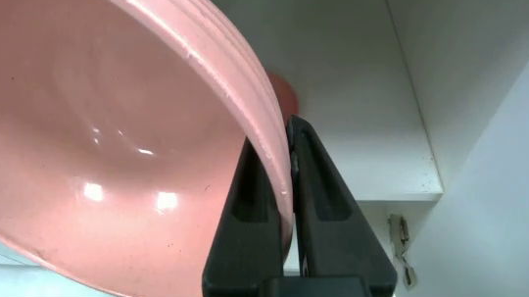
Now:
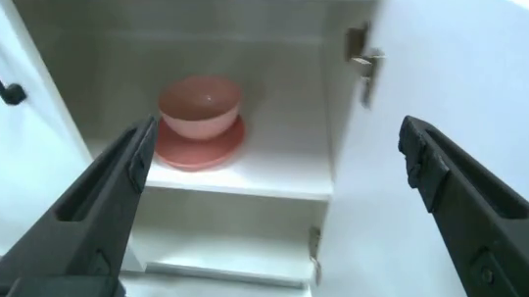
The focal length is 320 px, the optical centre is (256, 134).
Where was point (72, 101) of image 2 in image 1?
hidden
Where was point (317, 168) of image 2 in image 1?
[411, 151]
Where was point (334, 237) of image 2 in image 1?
[448, 250]
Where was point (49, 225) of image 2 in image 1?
on the gripper
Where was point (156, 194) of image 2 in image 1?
hidden
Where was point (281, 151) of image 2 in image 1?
[353, 130]
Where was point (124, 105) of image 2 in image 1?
hidden
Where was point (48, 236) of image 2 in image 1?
on the gripper
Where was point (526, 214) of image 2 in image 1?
on the gripper
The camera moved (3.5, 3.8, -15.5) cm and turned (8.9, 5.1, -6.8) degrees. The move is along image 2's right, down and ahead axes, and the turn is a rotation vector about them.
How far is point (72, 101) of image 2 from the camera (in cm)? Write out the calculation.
In image 1: hidden, so can't triangulate
Estimated depth ≈ 64.0 cm
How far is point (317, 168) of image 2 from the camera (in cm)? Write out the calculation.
In image 1: (411, 151)
Lens distortion: small
With the camera's turn undone = (411, 151) rotated by (-8.9, -5.1, 6.8) degrees = (375, 216)
Parallax in x = 375 − 317 = 58 px
Pixels from centre = 375 − 256 = 119 px
Depth = (focal length × move right − pixels from centre × move ahead) / parallax = (320 × 3.5 − 119 × (-15.5)) / 58 = (1120 − (-1844.5)) / 58 = 2964.5 / 58 = 51.1 cm
